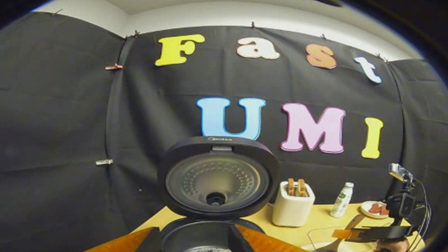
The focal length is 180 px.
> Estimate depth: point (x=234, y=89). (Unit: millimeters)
About 924 mm.
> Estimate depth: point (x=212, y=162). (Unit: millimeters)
About 324 mm.
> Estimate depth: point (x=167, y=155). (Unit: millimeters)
About 294 mm.
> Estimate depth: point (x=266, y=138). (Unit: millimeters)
About 897 mm.
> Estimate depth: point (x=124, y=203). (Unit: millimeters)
About 897 mm.
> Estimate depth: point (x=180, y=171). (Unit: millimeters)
About 327 mm.
